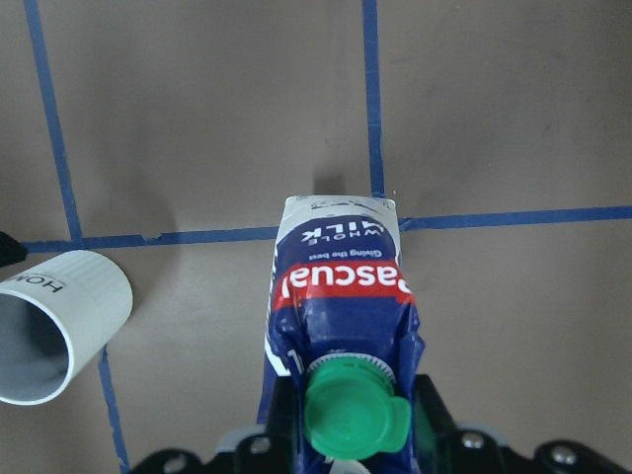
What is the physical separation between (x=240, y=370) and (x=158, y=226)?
141mm

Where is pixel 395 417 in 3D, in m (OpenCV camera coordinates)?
(0.023, 0.058, 0.144)

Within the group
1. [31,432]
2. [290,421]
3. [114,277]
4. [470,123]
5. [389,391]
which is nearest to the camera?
[290,421]

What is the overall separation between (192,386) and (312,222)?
267mm

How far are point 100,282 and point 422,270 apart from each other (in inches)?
9.72

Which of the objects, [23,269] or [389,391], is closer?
[389,391]

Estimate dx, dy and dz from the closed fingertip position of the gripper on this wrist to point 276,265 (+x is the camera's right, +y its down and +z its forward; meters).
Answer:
(-0.030, -0.047, 0.036)

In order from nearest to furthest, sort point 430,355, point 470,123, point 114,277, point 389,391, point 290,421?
point 290,421 → point 389,391 → point 470,123 → point 114,277 → point 430,355

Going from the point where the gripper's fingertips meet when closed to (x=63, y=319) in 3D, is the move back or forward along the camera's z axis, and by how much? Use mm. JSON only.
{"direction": "forward", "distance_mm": 129}

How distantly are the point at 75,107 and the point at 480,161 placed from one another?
30.8 centimetres

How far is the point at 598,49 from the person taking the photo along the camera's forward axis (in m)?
0.317

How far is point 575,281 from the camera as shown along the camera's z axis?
1.182 feet

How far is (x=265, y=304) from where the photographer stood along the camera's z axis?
0.378 metres

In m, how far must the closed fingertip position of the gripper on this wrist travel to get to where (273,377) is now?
0.031

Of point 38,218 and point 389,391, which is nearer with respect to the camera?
point 389,391

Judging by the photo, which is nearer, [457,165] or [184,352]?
[457,165]

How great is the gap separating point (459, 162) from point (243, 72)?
6.80 inches

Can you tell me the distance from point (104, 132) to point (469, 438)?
0.337 meters

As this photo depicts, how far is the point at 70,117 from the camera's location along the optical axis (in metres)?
0.347

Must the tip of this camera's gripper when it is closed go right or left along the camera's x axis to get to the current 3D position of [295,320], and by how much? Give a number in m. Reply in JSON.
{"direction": "left", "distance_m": 0.020}

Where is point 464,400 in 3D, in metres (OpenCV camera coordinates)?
(0.123, 0.143, 0.392)

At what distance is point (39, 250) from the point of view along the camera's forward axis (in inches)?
14.81

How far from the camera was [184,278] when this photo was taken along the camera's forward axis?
37.6cm

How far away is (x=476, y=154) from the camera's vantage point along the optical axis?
33.9 cm

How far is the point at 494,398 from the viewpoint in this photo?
390mm

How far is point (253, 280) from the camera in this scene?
373mm

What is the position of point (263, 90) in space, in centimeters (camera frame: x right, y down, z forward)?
(-4.3, -10.5, 33.5)
